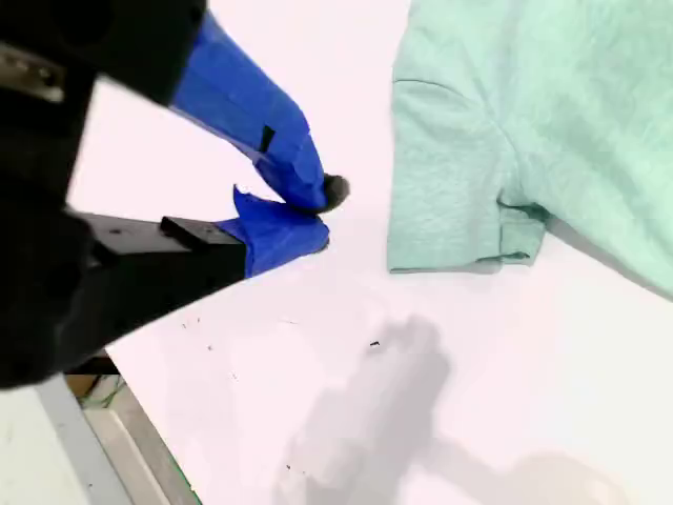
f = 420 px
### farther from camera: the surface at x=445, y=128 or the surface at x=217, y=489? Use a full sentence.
Checking the surface at x=445, y=128 against the surface at x=217, y=489, the farther from the camera turns out to be the surface at x=217, y=489.

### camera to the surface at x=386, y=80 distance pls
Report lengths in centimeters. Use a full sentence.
The distance between the lens and the surface at x=386, y=80 is 22.1 centimeters.

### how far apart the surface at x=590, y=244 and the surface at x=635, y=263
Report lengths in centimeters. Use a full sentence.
The surface at x=590, y=244 and the surface at x=635, y=263 are 1.6 centimeters apart.

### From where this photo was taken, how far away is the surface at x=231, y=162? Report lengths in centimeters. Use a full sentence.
The distance between the lens and the surface at x=231, y=162 is 28.3 centimeters.

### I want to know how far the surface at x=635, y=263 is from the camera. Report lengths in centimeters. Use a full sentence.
As far as I can tell, the surface at x=635, y=263 is 14.0 centimeters from the camera.

